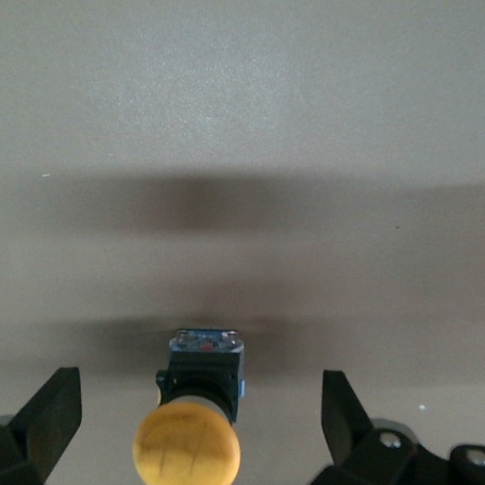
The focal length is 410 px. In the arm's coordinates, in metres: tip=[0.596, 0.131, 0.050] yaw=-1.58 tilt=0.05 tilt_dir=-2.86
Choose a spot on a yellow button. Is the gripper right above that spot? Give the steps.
Yellow button: pixel (188, 451)
Spot straight below the gripper: (205, 381)
Gap right in the image ≈ -0.005 m
Gap up in the image ≈ -0.012 m
Image right, in the arm's axes = (cos(yaw), sin(yaw)) = (cos(-1.58), sin(-1.58)) = (-0.009, -1.000)
Image up, in the arm's axes = (-sin(yaw), cos(yaw)) = (1.000, -0.009)
Move = gap right * image right + gap up * image up = -0.005 * (-0.009, -1.000) + (-0.012) * (1.000, -0.009) = (-0.012, 0.005) m
Goal = tip + move = (0.596, 0.131) + (-0.012, 0.005) = (0.584, 0.136) m
Length of the move = sqrt((-0.012)^2 + 0.005^2) = 0.013 m
Lined up (within 0.02 m)? 0.013 < 0.02, so yes
